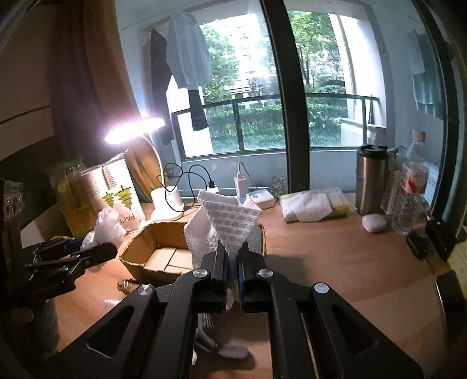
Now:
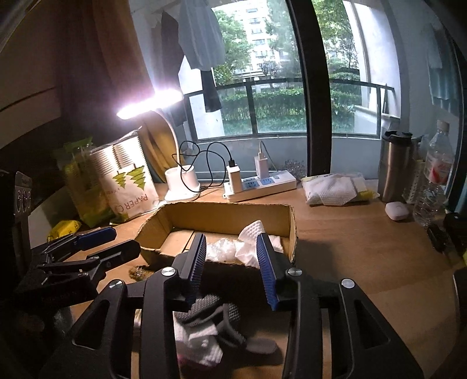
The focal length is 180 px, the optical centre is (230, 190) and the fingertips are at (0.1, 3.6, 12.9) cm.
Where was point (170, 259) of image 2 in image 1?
[153, 273]
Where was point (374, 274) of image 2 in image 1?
[348, 285]
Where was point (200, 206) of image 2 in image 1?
[181, 226]
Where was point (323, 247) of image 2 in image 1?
[297, 260]
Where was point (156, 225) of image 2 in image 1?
[142, 242]
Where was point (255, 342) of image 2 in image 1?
[228, 348]
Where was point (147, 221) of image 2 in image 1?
[133, 239]
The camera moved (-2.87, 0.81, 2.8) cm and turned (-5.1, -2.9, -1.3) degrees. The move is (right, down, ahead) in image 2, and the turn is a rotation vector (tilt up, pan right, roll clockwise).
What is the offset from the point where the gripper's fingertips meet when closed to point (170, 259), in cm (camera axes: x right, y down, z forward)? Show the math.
Same point in image 1: (153, 273)
Lens distortion: too large to triangulate
Depth by eye ~ 23.5 cm
Right of the camera ~ -8.6 cm
Down from the camera ~ 9.8 cm
From the fingertips = (right, down, depth) - fingertips = (-8.6, 9.8, 23.5) - (0.1, 3.6, 12.9) = (-8.7, 6.2, 10.6) cm
Between the fingers? no
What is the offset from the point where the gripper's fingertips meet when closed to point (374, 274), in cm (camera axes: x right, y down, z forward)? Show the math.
Same point in image 1: (348, 285)
Lens distortion: too large to triangulate
Depth by eye ~ 19.3 cm
Right of the camera ~ 22.8 cm
Down from the camera ~ 13.3 cm
From the fingertips = (right, down, depth) - fingertips = (22.8, 13.3, 19.3) - (0.1, 3.6, 12.9) = (22.7, 9.7, 6.4) cm
Between the fingers? no
